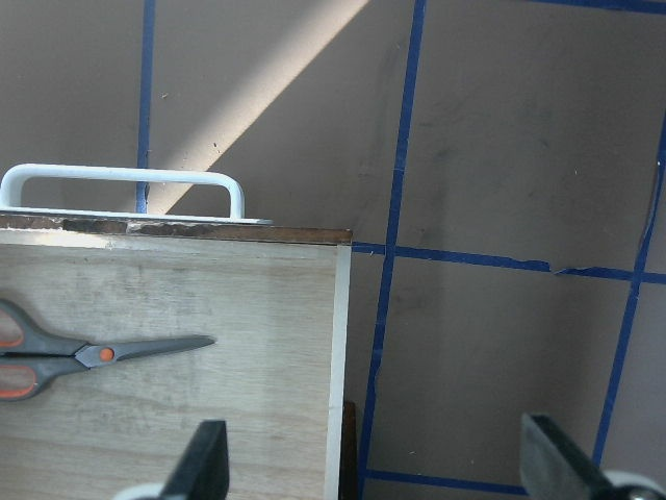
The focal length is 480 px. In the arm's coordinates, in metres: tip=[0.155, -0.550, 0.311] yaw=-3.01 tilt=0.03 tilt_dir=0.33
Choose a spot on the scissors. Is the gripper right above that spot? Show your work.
Scissors: at (35, 356)
Going straight down, the gripper lands at: (360, 276)
Error right in the picture ≈ -0.243 m
Error up in the picture ≈ -0.035 m
Picture right, in the arm's axes = (cos(yaw), sin(yaw)) = (cos(-3.01), sin(-3.01)) = (-0.991, -0.131)
Picture up, in the arm's axes = (-sin(yaw), cos(yaw)) = (0.131, -0.991)
Move = error right · picture right + error up · picture up = -0.243 · (-0.991, -0.131) + (-0.035) · (0.131, -0.991) = (0.236, 0.067) m
Goal = tip + move = (0.155, -0.550) + (0.236, 0.067) = (0.391, -0.483) m
Length of the move = √(0.236² + 0.067²) = 0.245 m
Lined up (within 0.02 m)? 0.245 ≥ 0.02, so no
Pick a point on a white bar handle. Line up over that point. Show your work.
White bar handle: at (13, 182)
Going straight down, the gripper lands at: (360, 276)
Error right in the picture ≈ -0.234 m
Error up in the picture ≈ 0.091 m
Picture right, in the arm's axes = (cos(yaw), sin(yaw)) = (cos(-3.01), sin(-3.01)) = (-0.991, -0.131)
Picture up, in the arm's axes = (-sin(yaw), cos(yaw)) = (0.131, -0.991)
Move = error right · picture right + error up · picture up = -0.234 · (-0.991, -0.131) + 0.091 · (0.131, -0.991) = (0.244, -0.060) m
Goal = tip + move = (0.155, -0.550) + (0.244, -0.060) = (0.399, -0.610) m
Length of the move = √(0.244² + (-0.060)²) = 0.251 m
Lined up before moving (within 0.02 m)? 0.251 ≥ 0.02, so no
